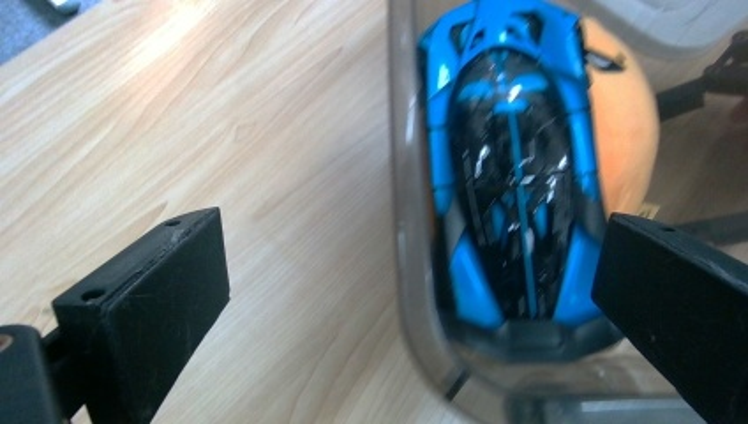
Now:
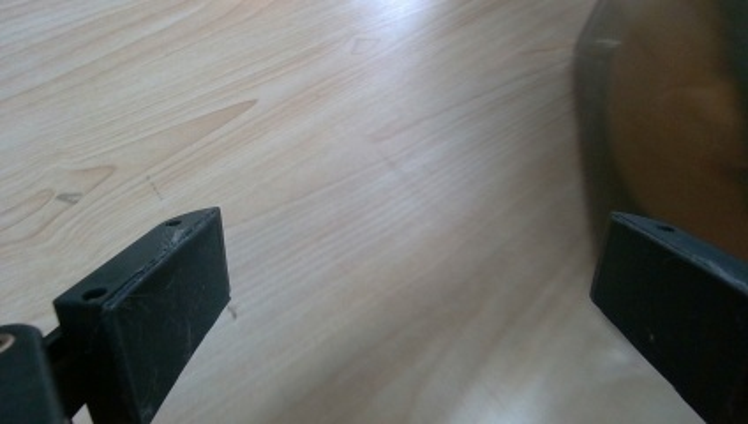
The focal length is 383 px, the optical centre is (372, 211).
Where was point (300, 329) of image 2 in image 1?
[216, 373]
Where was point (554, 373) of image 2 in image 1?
[388, 373]
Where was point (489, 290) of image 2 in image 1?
[343, 322]
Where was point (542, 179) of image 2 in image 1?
[385, 224]
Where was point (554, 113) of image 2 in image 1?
[397, 162]
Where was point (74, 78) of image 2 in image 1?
[33, 214]
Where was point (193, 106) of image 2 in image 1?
[121, 219]
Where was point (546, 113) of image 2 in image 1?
[390, 164]
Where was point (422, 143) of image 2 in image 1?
[292, 214]
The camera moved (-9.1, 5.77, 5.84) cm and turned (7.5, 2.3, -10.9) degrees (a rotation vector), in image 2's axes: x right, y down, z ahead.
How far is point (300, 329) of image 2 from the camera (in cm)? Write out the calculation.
In image 1: (216, 373)
Lens distortion: small
Without the rotation = (216, 373) rotated by (-7.5, -2.3, 10.9) degrees = (152, 402)
Parallax in x = 152 − 300 = -148 px
Pixels from centre = 152 − 372 = -220 px
Depth = (focal length × move right − pixels from centre × move ahead) ÷ parallax = (383 × (-9.1) − (-220) × 5.84) ÷ (-148) = (-3485.3 − (-1284.8)) ÷ (-148) = -2200.5 ÷ (-148) = 14.9 cm
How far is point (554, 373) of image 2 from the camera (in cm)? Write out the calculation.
In image 1: (388, 373)
Lens distortion: small
Without the rotation = (388, 373) rotated by (-7.5, -2.3, 10.9) degrees = (335, 434)
Parallax in x = 335 − 554 = -219 px
Pixels from centre = 335 − 372 = -37 px
Depth = (focal length × move right − pixels from centre × move ahead) ÷ parallax = (383 × (-9.1) − (-37) × 5.84) ÷ (-219) = (-3485.3 − (-216.08)) ÷ (-219) = -3269.22 ÷ (-219) = 14.9 cm
